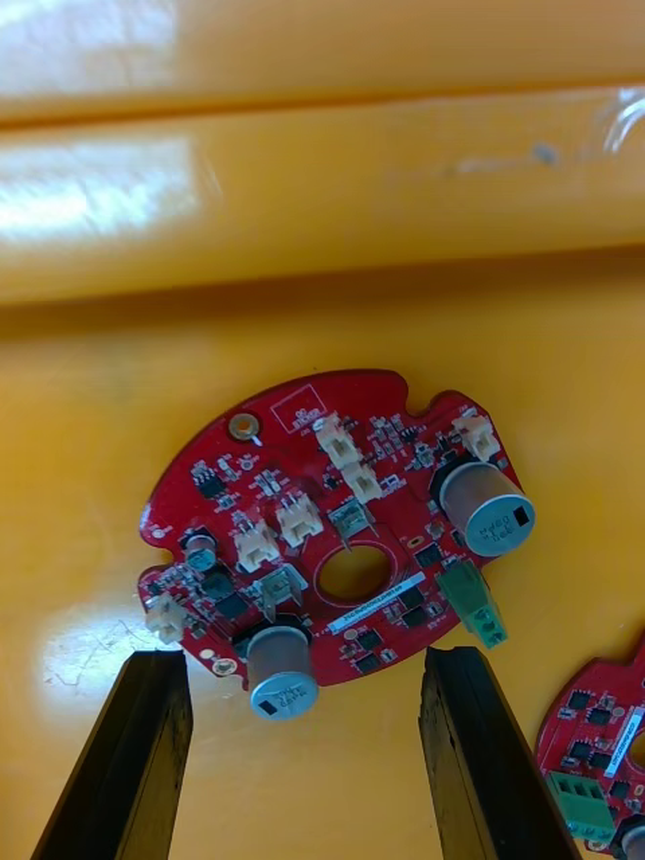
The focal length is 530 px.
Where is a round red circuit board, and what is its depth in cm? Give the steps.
Position in the image: (336, 538)
Edges: (141, 604), (512, 469)
Span in the image = sqrt((512 - 141)**2 + (604 - 469)**2) = 395 px
True span ~ 9.4 cm
Distance = focal length * true span / span in the image = 530 * 9.4 / 395 = 12.6 cm
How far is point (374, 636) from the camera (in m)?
0.141
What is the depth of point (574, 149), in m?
0.051
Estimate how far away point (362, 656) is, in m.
0.144
